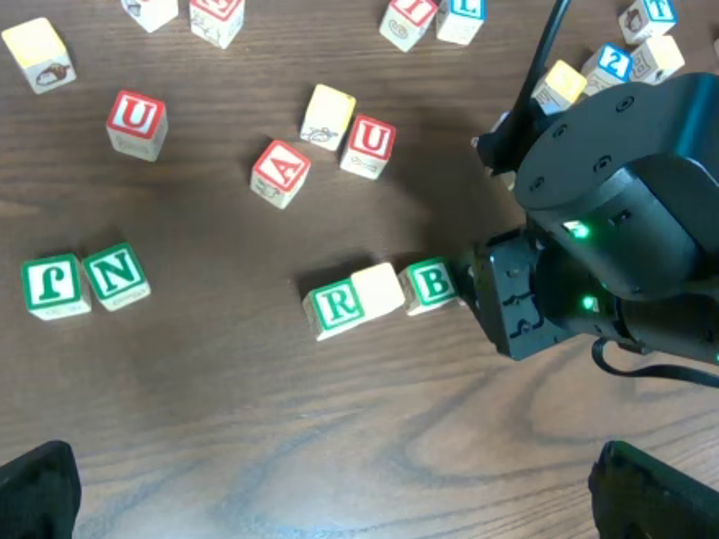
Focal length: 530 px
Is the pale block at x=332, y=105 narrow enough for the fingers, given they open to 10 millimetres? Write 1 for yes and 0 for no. 0
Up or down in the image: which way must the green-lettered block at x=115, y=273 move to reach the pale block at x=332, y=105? up
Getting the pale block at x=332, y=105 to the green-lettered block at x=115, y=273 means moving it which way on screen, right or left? left
